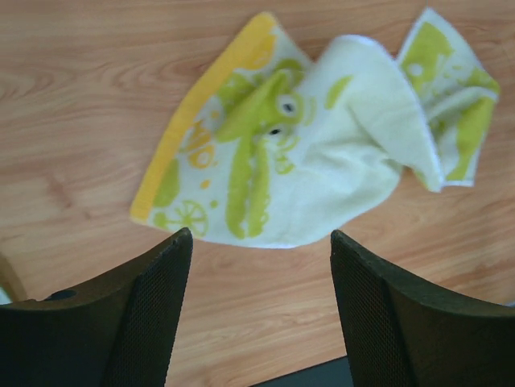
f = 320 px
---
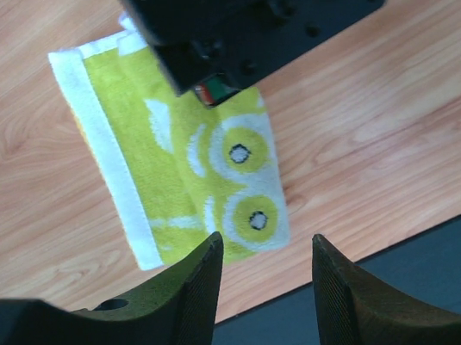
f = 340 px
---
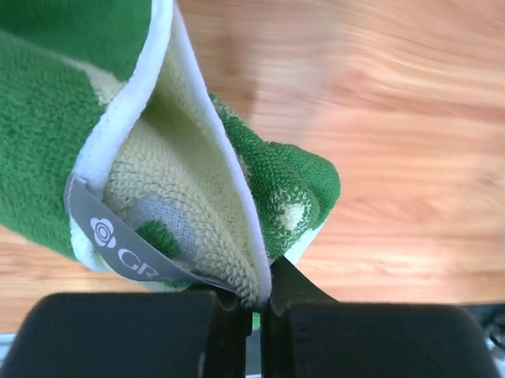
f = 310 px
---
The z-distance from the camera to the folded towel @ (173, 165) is 0.09 metres.
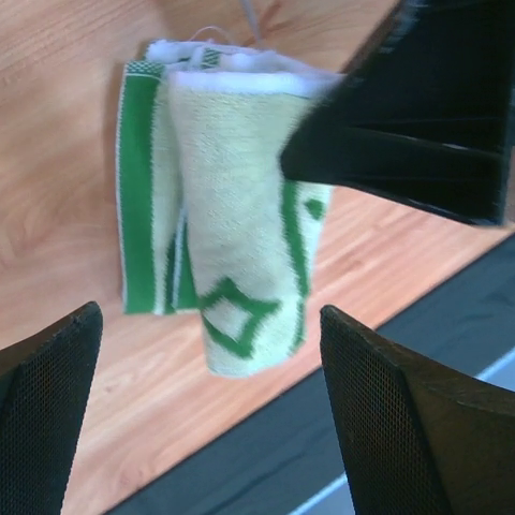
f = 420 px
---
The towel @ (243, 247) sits 0.03 metres from the gripper's fingertips.
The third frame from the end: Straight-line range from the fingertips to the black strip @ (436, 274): 0.14 metres.
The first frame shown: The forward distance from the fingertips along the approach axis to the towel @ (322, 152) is 0.18 metres.
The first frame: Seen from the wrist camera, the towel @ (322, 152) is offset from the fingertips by 0.06 metres to the right.
